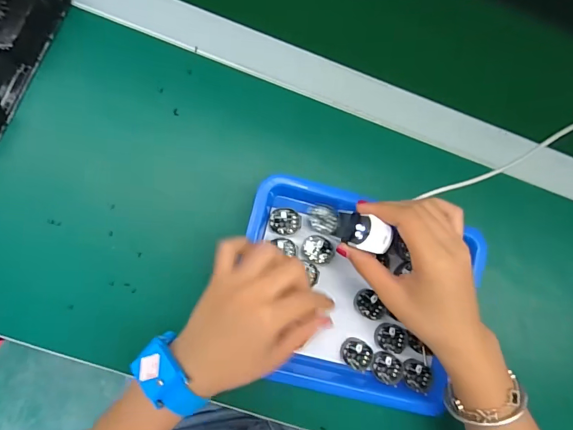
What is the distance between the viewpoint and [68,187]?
1.131 ft

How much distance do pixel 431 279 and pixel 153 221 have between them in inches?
9.59

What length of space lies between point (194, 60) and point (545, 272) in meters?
0.429

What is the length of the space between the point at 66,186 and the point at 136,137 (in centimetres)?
7.6

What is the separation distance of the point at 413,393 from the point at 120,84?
0.383m

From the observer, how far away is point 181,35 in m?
0.363

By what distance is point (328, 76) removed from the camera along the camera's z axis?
0.378 metres

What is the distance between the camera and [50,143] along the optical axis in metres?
0.343

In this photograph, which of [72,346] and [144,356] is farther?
[72,346]

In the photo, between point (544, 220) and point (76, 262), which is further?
point (544, 220)

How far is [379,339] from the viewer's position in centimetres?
35.7

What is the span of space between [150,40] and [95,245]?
0.194m

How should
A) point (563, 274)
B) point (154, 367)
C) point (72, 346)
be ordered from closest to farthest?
point (154, 367) < point (72, 346) < point (563, 274)

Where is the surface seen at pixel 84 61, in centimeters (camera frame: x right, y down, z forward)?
(-18.1, -13.7, 34.8)

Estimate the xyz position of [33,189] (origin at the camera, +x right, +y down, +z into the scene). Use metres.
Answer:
(-0.224, -0.022, 0.341)

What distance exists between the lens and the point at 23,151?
13.46 inches

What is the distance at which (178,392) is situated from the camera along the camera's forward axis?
0.261 metres

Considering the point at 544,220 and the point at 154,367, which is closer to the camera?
the point at 154,367

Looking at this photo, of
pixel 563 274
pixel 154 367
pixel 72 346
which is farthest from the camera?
pixel 563 274

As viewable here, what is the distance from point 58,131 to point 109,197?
0.073 m

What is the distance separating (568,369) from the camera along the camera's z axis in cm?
40.6

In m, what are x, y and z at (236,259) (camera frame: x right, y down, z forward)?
(-0.038, 0.034, 0.294)

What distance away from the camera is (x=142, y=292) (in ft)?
1.133
